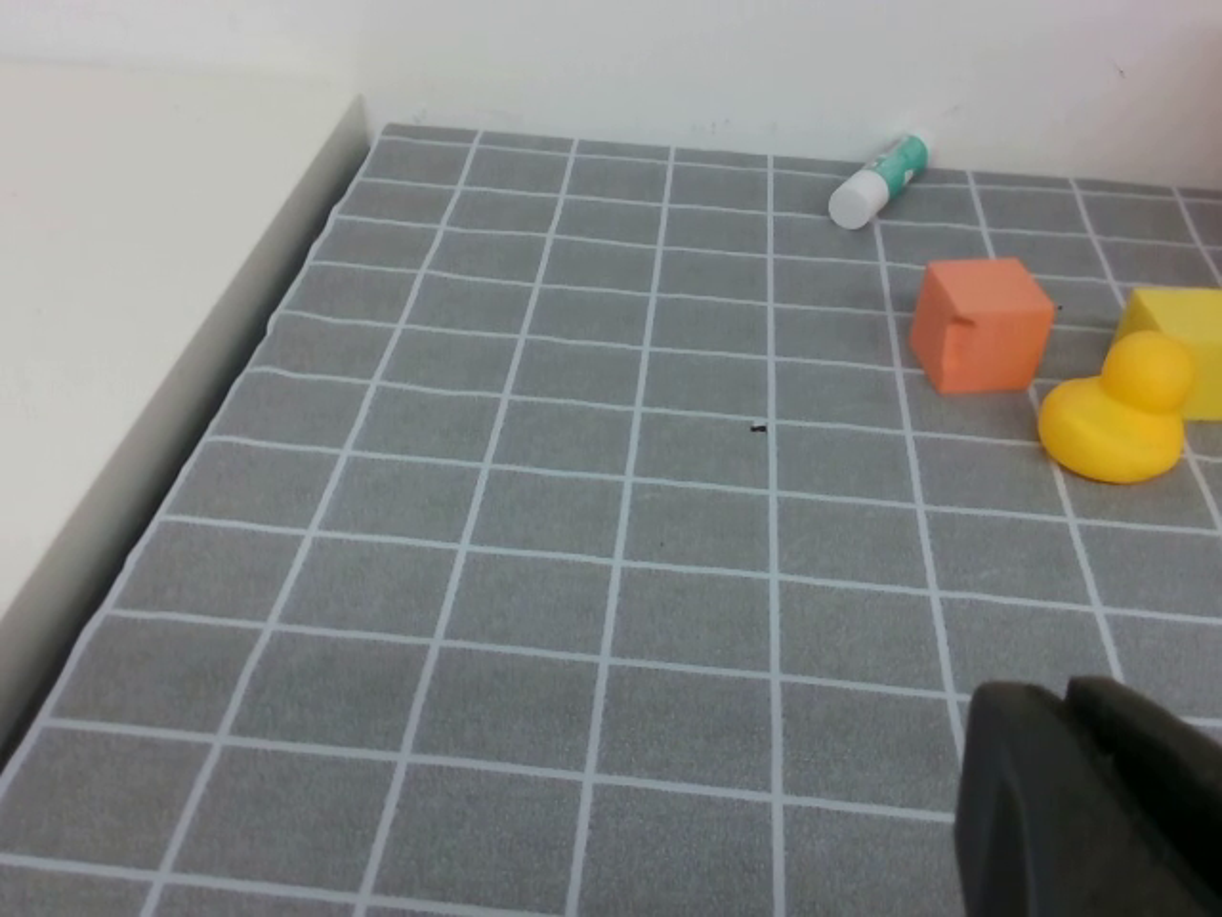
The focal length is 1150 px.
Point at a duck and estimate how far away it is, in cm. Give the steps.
Position in the image: (1110, 425)
Opposite edges: (1102, 480), (1127, 335)
Size in the image = √((1127 - 1102)² + (480 - 335)²) = 147 px
Actual size ≈ 5.0 cm
Distance from the camera = focal length × actual size / size in the image = 1150 × 5.0 / 147 = 39.1 cm
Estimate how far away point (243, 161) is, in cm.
54.2
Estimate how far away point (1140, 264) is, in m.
0.52
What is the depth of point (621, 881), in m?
0.28
